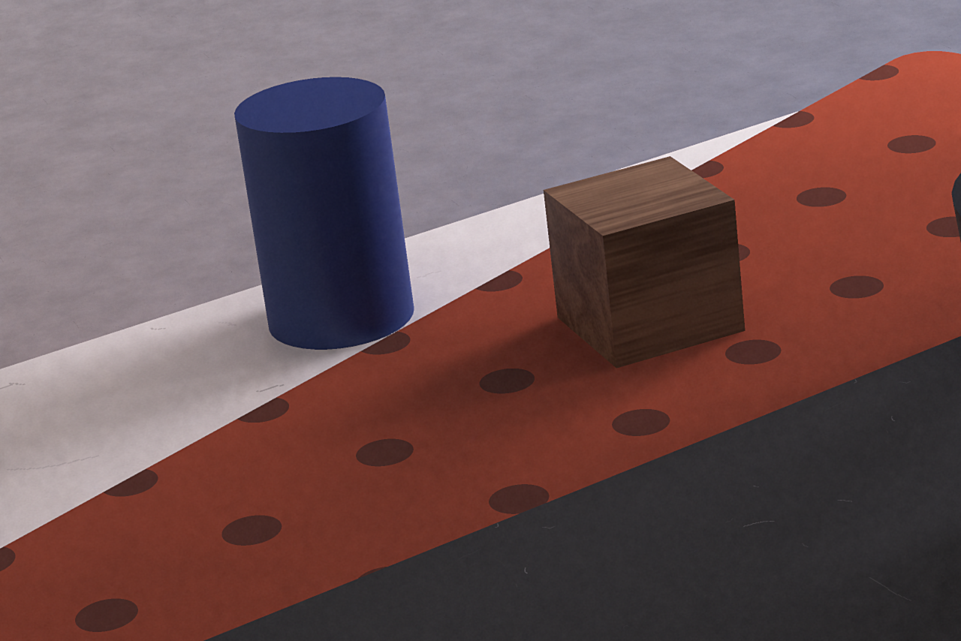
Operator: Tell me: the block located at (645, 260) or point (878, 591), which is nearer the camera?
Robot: point (878, 591)
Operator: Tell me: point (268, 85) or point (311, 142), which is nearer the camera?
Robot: point (311, 142)
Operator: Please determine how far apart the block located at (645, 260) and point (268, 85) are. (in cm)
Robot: Somewhere around 302.2 centimetres.
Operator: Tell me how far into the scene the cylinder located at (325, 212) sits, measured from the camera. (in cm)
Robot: Estimated at 82.0 centimetres.
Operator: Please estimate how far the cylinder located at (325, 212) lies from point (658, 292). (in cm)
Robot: It comes to 10.3 centimetres.
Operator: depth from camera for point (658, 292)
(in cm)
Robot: 79.9 centimetres from the camera.
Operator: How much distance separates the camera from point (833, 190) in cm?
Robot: Estimated at 90.4 centimetres.
